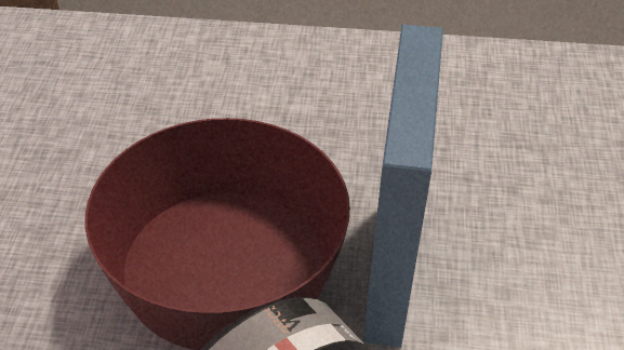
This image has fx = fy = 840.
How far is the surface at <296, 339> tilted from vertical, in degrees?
78
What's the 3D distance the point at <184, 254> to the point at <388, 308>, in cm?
12.0
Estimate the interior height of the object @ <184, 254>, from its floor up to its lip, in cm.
4.6
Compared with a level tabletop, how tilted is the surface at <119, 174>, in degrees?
80
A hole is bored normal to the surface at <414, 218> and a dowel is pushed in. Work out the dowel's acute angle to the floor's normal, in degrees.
90
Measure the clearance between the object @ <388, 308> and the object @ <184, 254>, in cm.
1.3
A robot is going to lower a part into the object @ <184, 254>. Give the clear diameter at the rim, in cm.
12.6
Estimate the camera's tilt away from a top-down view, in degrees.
45
